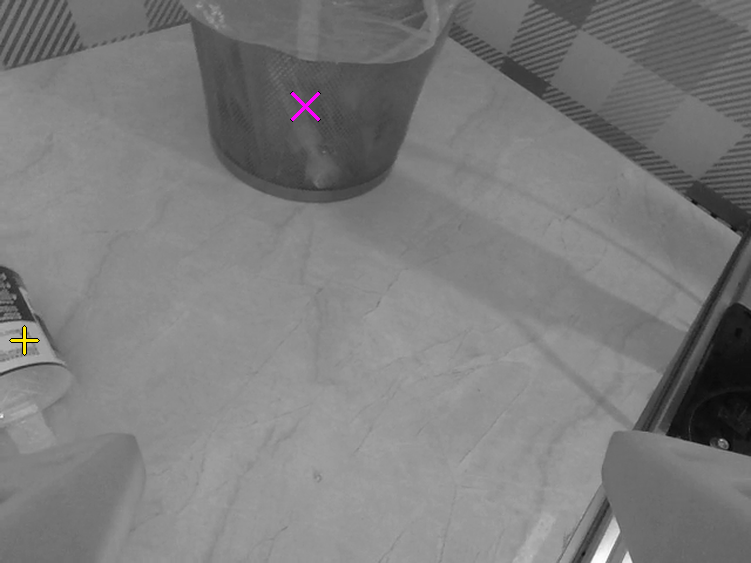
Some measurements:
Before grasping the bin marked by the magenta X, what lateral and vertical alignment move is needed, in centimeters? 5.1 centimetres left and 3.8 centimetres up
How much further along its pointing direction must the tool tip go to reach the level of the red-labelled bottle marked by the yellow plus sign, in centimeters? 17.6 centimetres
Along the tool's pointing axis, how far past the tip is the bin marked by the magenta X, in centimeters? 33.3 centimetres
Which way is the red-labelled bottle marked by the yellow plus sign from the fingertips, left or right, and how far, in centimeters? 21.8 centimetres left
